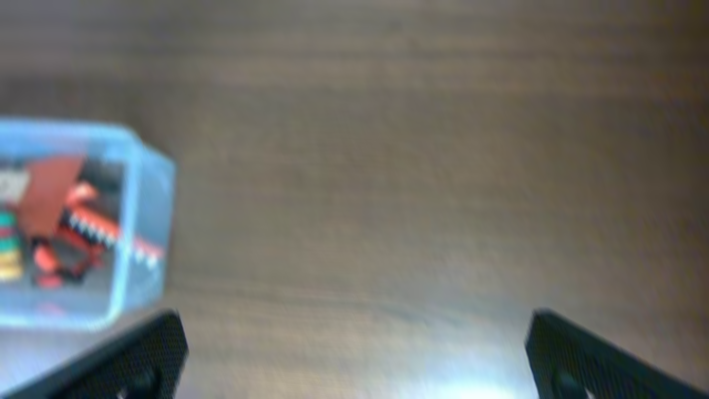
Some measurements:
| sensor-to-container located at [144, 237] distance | 36.4 cm. |
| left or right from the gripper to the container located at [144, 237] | Left. |
